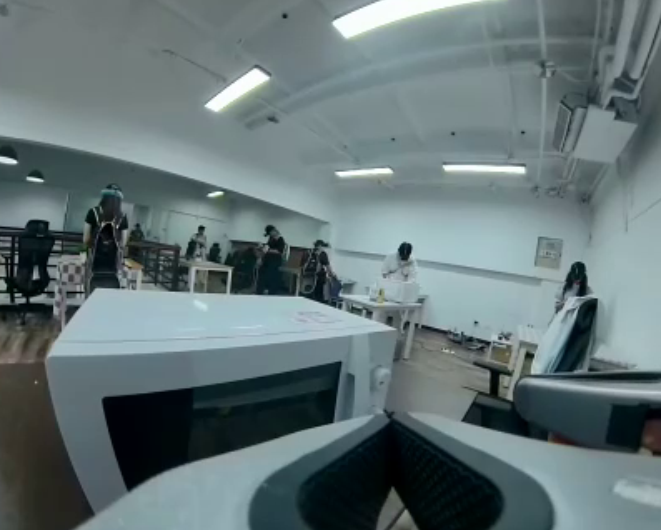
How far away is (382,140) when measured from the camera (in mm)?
4284

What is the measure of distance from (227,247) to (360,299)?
11.954 ft

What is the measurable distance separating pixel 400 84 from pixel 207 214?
4.098 m

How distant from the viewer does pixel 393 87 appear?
2858mm

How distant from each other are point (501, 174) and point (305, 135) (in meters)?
3.639

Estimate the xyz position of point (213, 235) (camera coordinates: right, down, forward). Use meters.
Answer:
(-2.371, -0.613, 5.081)

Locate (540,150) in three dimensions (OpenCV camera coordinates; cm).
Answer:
(255.0, -155.1, 240.4)

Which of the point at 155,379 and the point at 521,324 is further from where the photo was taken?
the point at 521,324

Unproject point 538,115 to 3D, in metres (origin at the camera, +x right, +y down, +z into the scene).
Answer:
(2.485, -1.997, 2.302)

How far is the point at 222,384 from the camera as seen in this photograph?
22.1 centimetres

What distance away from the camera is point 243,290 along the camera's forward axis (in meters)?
5.093

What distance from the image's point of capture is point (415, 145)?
4.134 m

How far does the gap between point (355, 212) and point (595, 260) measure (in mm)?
4902

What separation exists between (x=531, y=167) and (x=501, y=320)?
2749mm

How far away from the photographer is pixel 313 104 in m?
3.526

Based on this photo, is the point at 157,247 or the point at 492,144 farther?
the point at 157,247

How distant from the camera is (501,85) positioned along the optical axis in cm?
217.4

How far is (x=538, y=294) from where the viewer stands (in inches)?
137.26

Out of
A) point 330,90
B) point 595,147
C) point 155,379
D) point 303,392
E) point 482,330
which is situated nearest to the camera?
point 155,379

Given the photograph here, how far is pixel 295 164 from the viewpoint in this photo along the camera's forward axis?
5.336 meters

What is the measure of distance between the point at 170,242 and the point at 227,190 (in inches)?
56.03

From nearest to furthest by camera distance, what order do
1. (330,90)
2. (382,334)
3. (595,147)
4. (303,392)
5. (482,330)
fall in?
(303,392) < (382,334) < (595,147) < (330,90) < (482,330)
